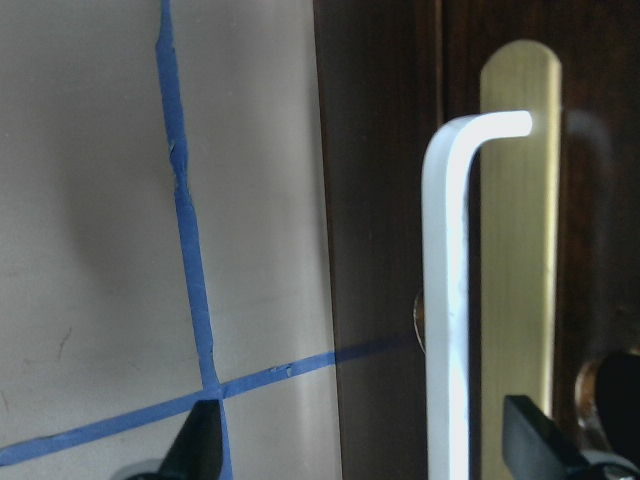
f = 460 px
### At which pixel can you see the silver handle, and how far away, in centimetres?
x=447, y=300, 14.1 cm

